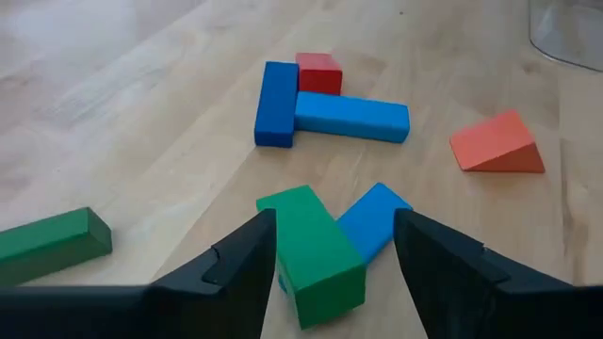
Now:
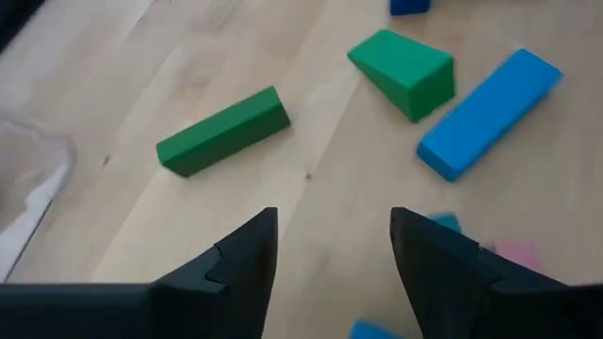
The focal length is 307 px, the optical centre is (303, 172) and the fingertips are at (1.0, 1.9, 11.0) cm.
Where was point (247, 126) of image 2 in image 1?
[33, 256]
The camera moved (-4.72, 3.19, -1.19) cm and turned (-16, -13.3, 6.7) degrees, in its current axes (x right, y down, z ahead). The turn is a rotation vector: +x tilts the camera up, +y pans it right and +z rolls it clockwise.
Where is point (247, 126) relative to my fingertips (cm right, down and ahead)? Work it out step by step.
In image 1: (33, 256)
Lens distortion: small
With the camera's turn undone = (33, 256) rotated by (16, 13.3, -6.7) degrees = (152, 184)
Parallax in x = 152 − 247 = -95 px
Pixels from centre = 152 − 303 = -151 px
Depth = (focal length × move right − pixels from centre × move ahead) / parallax = (307 × (-4.72) − (-151) × (-1.19)) / (-95) = (-1449.04 − 179.69) / (-95) = -1628.73 / (-95) = 17.1 cm
Right of the camera = (x − centre x) × depth / focal length = (247 − 303) × 17.1 / 307 = -3.1 cm
Down from the camera = (y − centre y) × depth / focal length = (126 − 172) × 17.1 / 307 = -2.6 cm
Offset = (right, down, depth) − fingertips = (-3.1, -2.6, 17.1) − (1.0, 1.9, 11.0) = (-4.1, -4.5, 6.1) cm
Between the fingers? no
